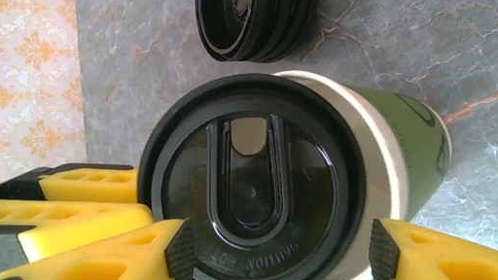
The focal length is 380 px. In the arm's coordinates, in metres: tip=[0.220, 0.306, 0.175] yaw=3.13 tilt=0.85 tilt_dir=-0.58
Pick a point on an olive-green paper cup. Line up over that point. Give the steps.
Olive-green paper cup: pixel (417, 144)
Going straight down, the gripper lands at: (387, 189)
Gap right in the picture ~ -0.005 m, after correcting for the viewing angle (in raw pixels, the point is right of the landing spot)
Gap up in the picture ~ 0.010 m
Picture right, in the arm's axes = (cos(yaw), sin(yaw)) = (cos(3.13), sin(3.13)) = (-1.000, 0.012)
Picture up, in the arm's axes = (-sin(yaw), cos(yaw)) = (-0.012, -1.000)
Move = gap right * picture right + gap up * picture up = -0.005 * (-1.000, 0.012) + 0.010 * (-0.012, -1.000) = (0.005, -0.010) m
Goal = tip + move = (0.220, 0.306) + (0.005, -0.010) = (0.225, 0.296) m
Length of the move = sqrt(0.005**2 + (-0.010)**2) = 0.011 m
Lined up before the move (within 0.02 m)? 0.011 < 0.02, so yes
